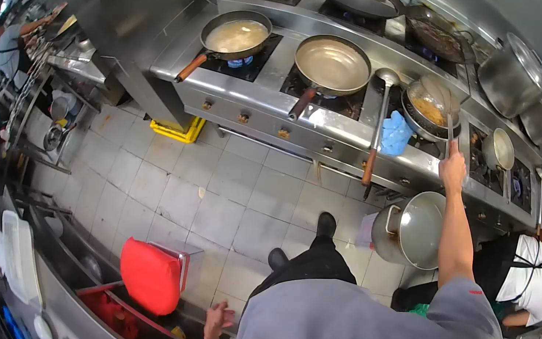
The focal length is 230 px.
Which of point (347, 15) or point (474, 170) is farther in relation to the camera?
point (347, 15)

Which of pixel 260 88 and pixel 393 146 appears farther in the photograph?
pixel 260 88

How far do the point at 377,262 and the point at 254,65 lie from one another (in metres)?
1.363

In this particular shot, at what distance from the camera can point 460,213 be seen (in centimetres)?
37.0

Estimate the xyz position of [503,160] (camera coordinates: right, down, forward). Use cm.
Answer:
(109.5, -3.5, 63.8)

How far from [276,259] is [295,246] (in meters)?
0.146

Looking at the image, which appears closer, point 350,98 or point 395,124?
point 395,124

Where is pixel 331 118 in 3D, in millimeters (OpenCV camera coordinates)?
(212, -178, 758)

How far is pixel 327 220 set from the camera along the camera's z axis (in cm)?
137.0

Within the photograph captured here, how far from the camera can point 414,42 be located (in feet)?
2.223

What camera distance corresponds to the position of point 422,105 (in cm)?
69.6

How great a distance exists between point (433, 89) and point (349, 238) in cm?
106.2

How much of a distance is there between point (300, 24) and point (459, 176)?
0.849 meters

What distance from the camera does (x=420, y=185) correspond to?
829 millimetres

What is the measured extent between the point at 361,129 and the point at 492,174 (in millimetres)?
755

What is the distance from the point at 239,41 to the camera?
30.14 inches

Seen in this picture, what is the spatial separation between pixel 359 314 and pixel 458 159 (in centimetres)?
47.4

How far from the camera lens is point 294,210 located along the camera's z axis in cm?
141.5

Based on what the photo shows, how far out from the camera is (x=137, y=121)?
5.129 ft

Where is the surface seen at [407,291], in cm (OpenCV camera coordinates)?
(88.8, 84.6, 115.4)

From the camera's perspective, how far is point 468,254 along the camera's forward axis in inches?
12.14
